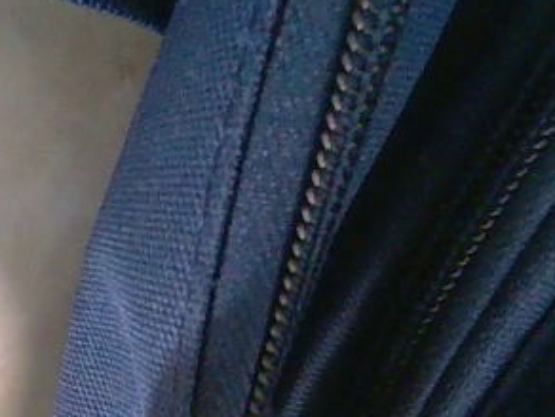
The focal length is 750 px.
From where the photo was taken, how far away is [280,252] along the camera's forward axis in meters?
0.077

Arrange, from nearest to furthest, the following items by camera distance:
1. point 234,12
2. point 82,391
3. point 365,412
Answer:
point 234,12, point 82,391, point 365,412

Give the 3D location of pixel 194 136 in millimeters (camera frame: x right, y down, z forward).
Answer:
(-9, -7, 79)

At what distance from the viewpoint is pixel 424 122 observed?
11.5cm

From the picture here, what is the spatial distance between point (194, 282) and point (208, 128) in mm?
16

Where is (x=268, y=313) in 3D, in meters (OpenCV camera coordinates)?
(-0.001, 0.011, 0.077)

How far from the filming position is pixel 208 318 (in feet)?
0.253

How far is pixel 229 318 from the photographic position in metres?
0.077

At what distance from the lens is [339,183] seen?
7.8 cm

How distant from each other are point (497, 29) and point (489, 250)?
0.032 m

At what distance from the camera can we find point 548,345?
134 mm

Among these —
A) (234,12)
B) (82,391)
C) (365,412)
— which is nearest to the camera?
(234,12)

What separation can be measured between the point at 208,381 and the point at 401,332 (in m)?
0.052

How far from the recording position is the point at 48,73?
11.1 centimetres

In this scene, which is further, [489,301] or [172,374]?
[489,301]

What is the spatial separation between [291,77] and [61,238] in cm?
6.5

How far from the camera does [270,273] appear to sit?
0.253 feet

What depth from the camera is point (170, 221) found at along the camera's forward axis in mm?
81

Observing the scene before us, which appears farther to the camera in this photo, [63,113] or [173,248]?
[63,113]

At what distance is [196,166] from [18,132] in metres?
0.046

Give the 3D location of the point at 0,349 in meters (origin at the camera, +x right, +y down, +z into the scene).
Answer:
(-0.047, 0.024, 0.122)
